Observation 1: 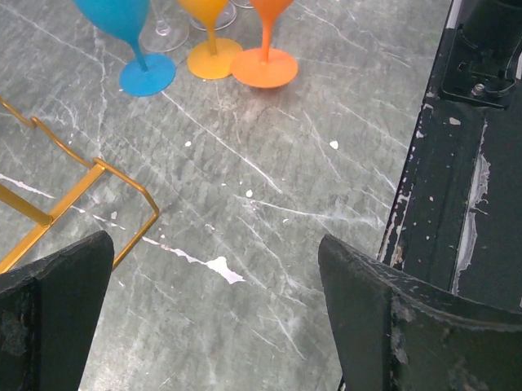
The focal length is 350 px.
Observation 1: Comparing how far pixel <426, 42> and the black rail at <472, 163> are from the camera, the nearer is the black rail at <472, 163>.
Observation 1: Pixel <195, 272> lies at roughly 32.1cm from the camera.
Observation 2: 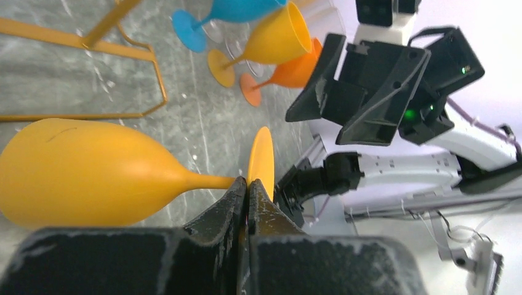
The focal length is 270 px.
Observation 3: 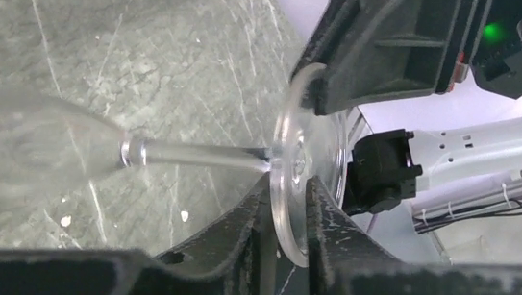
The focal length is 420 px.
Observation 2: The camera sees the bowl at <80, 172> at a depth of 15.8cm.
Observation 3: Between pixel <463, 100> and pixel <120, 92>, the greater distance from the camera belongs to pixel <463, 100>.
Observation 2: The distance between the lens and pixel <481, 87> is 65.6cm.
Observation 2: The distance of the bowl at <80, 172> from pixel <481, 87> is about 84.4cm.
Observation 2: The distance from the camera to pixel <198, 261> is 4.6cm.
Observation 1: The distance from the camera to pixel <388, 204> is 34.7cm.
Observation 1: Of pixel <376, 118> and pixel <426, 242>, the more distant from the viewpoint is pixel <376, 118>.
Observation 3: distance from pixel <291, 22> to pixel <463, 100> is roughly 34.4cm
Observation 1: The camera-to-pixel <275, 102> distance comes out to 41.2cm.
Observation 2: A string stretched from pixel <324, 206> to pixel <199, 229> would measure 70.7cm.
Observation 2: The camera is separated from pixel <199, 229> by 7.5cm.
